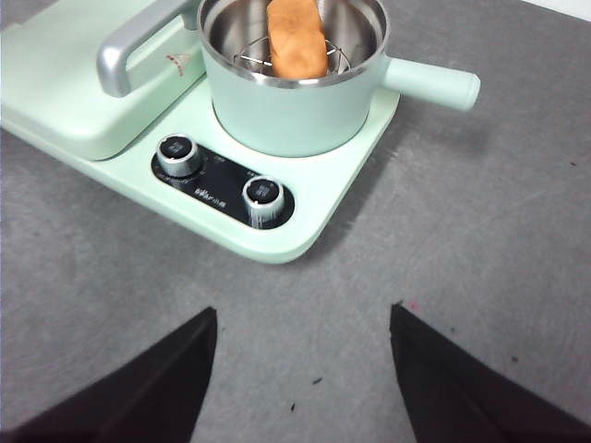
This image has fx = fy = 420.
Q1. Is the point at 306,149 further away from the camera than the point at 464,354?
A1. Yes

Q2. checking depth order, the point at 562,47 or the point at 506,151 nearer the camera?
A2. It's the point at 506,151.

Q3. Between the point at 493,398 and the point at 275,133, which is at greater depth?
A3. That's the point at 275,133.

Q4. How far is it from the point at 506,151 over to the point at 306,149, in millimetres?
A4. Just about 244 mm.

